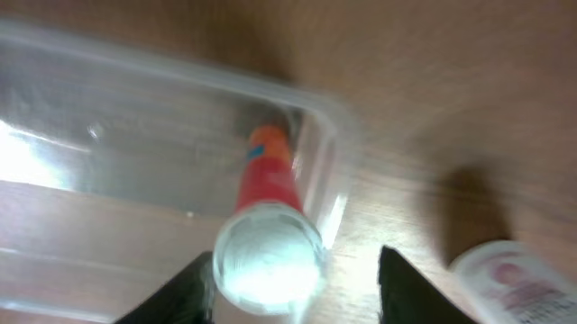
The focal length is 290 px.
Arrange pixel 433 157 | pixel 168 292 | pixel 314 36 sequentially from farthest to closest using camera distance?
pixel 433 157 → pixel 314 36 → pixel 168 292

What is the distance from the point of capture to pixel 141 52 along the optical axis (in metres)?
0.199

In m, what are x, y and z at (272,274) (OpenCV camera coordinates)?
(-0.004, 0.033, 0.084)

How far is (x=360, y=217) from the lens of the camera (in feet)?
0.796

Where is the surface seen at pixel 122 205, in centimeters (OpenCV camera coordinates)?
(-13.3, 3.6, 23.6)

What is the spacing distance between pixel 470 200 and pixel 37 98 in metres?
0.340

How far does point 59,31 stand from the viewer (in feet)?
0.637

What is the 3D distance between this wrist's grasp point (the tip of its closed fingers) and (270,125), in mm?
136

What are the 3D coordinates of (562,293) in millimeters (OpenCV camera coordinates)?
(183, 88, 193)

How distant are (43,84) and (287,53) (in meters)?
0.173

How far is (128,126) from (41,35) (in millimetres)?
78

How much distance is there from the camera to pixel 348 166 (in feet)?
0.747

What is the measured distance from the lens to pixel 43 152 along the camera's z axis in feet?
0.723

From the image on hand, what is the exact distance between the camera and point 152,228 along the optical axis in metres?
0.243

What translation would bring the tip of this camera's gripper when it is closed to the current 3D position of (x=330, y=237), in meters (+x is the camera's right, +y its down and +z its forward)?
(0.038, 0.030, 0.153)

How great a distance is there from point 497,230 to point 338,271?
0.461 feet

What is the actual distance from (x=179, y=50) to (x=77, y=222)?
6.58 inches

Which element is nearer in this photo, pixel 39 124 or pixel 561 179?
pixel 39 124

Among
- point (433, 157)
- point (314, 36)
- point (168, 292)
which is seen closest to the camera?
point (168, 292)

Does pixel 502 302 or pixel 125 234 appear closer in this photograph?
pixel 502 302

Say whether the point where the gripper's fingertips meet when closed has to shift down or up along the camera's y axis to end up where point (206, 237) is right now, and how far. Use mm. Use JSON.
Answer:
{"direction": "down", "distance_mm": 30}

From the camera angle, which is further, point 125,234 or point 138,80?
point 125,234

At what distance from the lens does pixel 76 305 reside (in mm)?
268

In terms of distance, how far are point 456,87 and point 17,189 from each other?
13.61 inches

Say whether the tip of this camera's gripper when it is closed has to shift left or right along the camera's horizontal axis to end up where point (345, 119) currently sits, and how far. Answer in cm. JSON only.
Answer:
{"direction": "right", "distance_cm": 4.4}

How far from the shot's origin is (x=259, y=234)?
83mm

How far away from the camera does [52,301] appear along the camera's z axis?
266 millimetres
